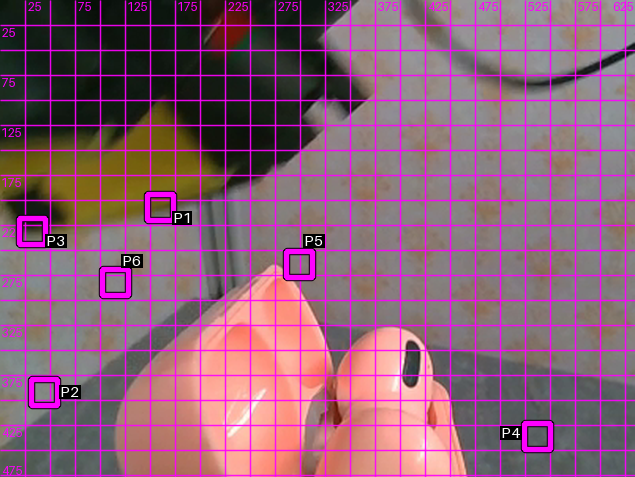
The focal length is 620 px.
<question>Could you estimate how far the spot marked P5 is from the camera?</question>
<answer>31.5 inches</answer>
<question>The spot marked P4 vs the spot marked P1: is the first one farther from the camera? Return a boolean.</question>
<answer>True</answer>
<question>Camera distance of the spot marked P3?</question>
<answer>7.0 inches</answer>
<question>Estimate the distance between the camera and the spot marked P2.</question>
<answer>24.0 inches</answer>
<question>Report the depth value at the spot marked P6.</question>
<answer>26.9 inches</answer>
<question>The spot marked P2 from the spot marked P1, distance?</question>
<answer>19.9 inches</answer>
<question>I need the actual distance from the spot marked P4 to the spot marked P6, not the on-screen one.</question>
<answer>18.1 inches</answer>
